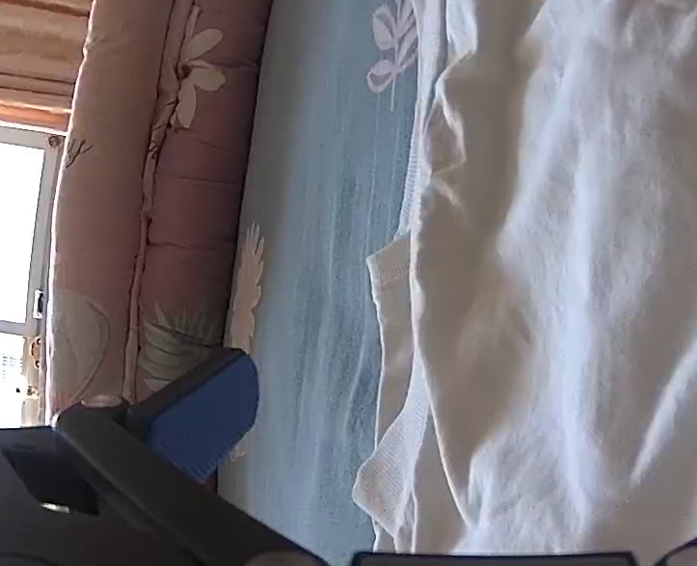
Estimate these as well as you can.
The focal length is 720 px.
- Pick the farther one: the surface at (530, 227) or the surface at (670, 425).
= surface at (530, 227)
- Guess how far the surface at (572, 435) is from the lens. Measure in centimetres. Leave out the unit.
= 16.9
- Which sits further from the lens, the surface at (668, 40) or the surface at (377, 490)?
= surface at (377, 490)
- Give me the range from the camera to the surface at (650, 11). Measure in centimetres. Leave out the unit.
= 15.4
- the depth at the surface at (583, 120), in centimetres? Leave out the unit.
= 17.8
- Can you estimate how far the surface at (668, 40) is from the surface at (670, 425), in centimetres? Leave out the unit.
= 8.9
